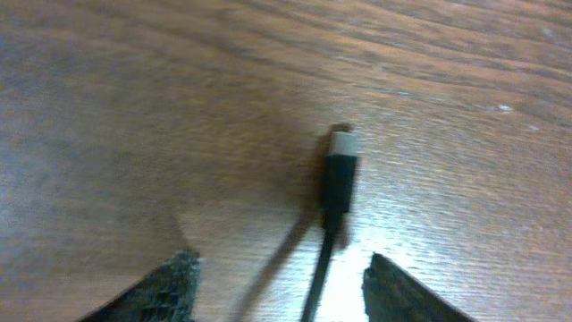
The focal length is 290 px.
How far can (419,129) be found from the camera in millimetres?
101

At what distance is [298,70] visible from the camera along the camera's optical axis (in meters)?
0.09

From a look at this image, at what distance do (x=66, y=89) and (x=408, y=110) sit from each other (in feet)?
0.35

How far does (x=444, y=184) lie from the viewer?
107 mm

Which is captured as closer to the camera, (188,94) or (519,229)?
(188,94)

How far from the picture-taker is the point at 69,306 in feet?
0.31

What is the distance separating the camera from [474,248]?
0.382 feet

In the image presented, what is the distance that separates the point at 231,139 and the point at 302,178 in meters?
0.03

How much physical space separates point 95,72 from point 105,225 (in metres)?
0.05

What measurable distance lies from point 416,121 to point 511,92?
0.124 feet

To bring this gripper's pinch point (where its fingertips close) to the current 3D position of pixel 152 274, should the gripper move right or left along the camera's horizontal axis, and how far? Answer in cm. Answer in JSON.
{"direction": "left", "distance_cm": 3.3}

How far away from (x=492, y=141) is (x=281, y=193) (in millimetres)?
81

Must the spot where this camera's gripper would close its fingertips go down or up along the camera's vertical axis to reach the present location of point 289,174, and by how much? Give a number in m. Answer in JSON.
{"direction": "up", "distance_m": 0.030}

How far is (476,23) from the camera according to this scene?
0.10m

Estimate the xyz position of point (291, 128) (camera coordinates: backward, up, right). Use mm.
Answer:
(-94, 10, 3)

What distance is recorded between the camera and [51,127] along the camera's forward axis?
8.2 centimetres

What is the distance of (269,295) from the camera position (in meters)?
0.11

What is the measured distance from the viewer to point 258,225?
0.10 m

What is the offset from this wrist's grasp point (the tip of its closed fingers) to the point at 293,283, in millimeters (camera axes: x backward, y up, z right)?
(-12, -10, 4)

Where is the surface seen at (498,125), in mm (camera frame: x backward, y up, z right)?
(-105, 13, 79)

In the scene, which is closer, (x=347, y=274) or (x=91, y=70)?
(x=91, y=70)

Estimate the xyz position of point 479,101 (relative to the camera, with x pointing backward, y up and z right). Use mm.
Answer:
(-102, 21, 69)

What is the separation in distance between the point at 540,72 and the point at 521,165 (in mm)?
34

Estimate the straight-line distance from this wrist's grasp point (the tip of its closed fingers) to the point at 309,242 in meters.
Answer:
0.01

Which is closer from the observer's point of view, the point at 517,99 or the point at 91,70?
the point at 91,70
